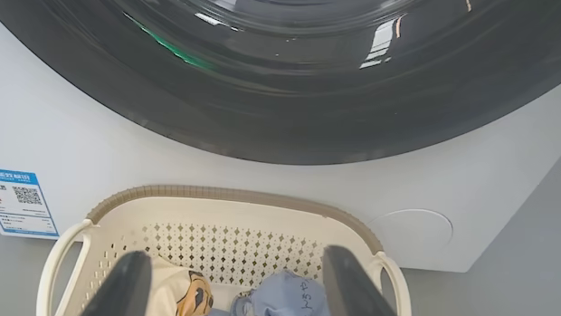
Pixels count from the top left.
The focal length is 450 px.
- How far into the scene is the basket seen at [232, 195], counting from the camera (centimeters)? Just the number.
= 45.4
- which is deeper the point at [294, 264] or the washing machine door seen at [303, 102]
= point at [294, 264]
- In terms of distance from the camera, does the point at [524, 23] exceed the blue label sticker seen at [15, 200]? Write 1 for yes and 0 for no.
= 0
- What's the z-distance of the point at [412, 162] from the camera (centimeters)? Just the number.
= 43.6
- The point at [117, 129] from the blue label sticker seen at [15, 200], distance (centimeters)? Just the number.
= 17.0
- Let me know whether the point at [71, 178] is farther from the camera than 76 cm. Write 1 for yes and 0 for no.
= 0
